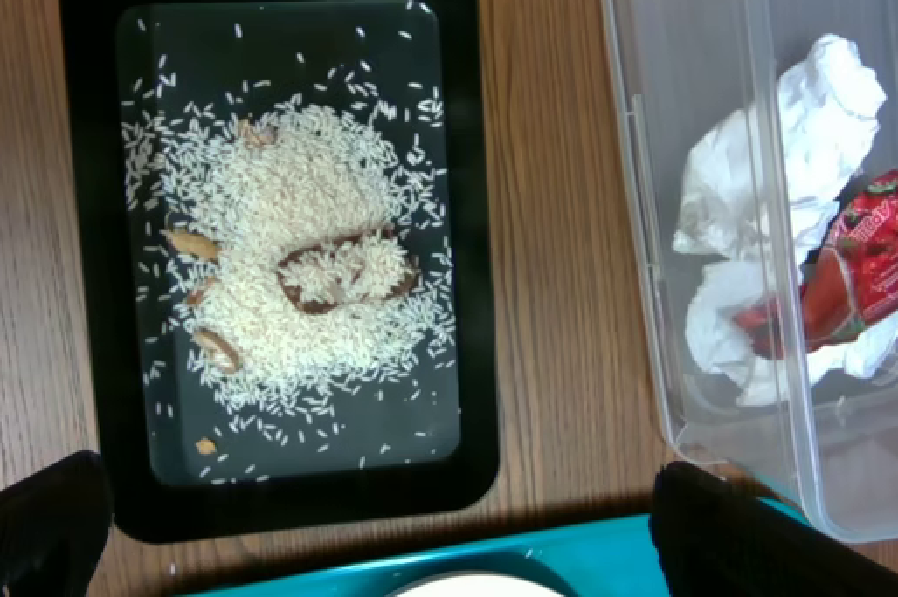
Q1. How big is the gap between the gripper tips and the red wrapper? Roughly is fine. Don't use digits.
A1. Thirty-five centimetres.

